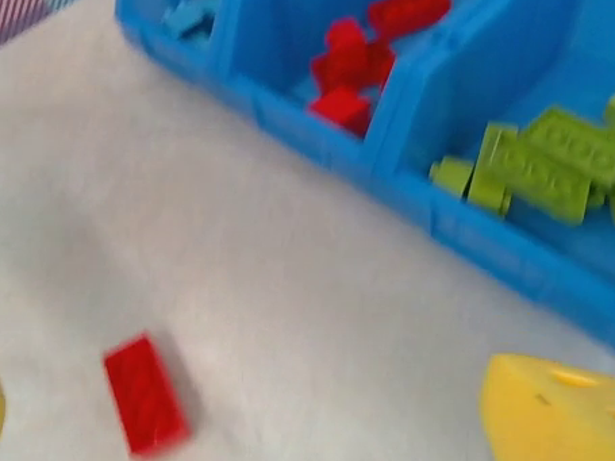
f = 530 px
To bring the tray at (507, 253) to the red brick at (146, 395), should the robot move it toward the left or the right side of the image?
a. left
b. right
a.
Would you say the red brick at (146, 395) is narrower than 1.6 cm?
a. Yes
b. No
b.
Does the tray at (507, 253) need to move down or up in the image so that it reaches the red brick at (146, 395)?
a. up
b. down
b.
